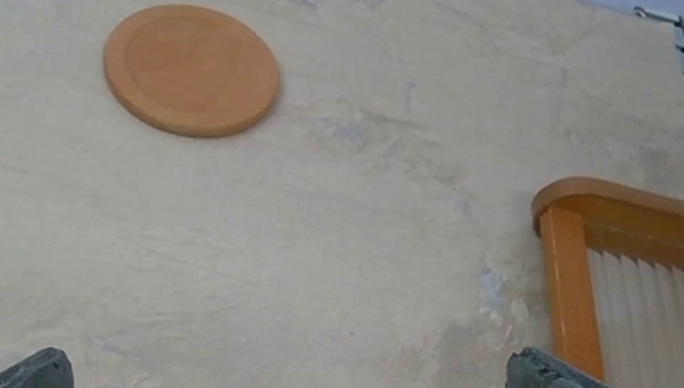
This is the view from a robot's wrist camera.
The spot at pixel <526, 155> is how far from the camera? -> 43.0 centimetres
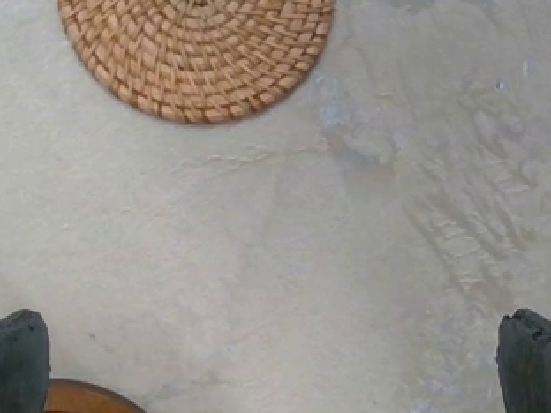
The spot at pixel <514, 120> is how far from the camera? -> 31.7 centimetres
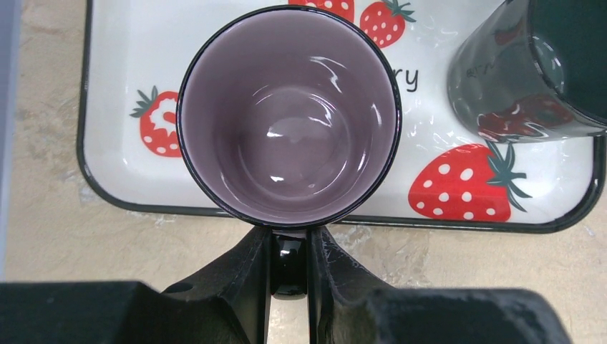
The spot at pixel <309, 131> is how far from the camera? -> 15.9 centimetres
